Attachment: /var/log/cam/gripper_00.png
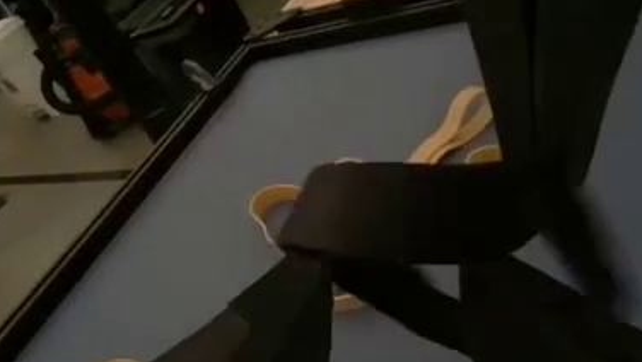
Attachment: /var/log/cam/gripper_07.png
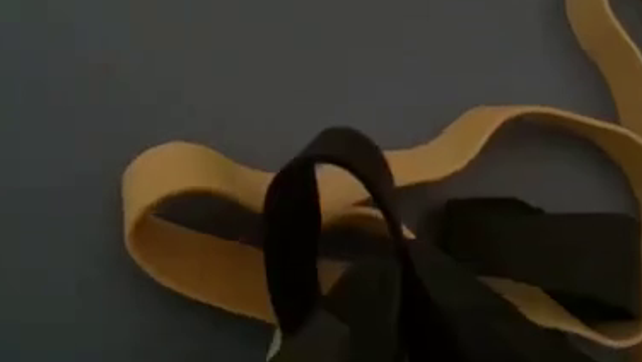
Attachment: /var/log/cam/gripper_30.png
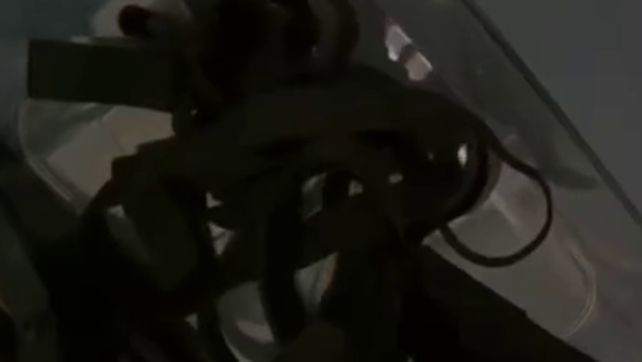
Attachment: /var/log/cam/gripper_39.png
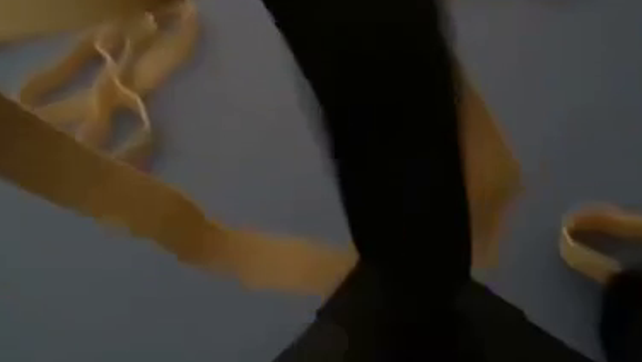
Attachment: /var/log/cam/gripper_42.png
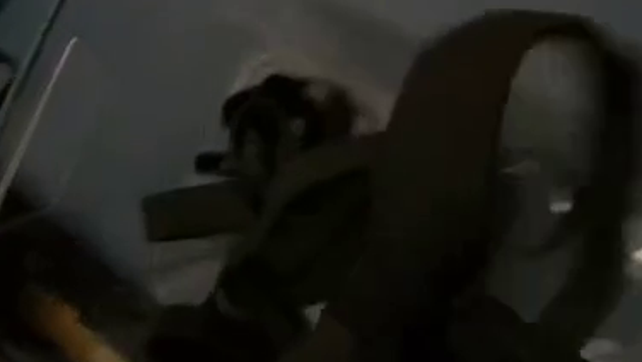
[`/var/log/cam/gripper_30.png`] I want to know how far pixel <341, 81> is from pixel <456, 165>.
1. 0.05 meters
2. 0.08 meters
1. 0.05 meters
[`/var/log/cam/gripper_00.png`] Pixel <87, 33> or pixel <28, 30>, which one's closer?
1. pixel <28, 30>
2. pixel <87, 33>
2. pixel <87, 33>
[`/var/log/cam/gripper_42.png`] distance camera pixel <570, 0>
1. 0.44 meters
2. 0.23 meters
2. 0.23 meters
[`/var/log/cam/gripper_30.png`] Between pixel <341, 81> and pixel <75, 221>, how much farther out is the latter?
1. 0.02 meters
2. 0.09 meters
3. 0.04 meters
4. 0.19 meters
3. 0.04 meters
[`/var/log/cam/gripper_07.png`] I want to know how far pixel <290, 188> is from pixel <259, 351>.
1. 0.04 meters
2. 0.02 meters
1. 0.04 meters
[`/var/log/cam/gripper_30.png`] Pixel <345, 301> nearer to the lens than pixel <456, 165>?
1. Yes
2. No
1. Yes
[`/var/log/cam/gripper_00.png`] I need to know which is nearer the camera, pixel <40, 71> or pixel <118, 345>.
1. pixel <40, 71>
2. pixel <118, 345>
2. pixel <118, 345>
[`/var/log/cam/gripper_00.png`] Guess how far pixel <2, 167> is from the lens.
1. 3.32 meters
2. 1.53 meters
1. 3.32 meters
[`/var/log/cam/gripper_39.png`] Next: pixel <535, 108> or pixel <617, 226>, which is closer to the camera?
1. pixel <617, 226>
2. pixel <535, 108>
1. pixel <617, 226>
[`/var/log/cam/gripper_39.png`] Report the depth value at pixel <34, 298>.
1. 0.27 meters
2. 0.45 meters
1. 0.27 meters
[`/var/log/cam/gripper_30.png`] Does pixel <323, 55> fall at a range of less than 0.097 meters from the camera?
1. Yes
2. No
2. No
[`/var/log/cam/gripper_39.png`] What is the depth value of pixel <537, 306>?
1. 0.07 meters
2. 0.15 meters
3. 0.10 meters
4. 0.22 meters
4. 0.22 meters
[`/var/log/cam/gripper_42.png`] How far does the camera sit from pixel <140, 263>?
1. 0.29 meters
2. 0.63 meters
1. 0.29 meters
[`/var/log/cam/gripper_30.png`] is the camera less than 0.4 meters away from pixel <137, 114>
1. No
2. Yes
2. Yes
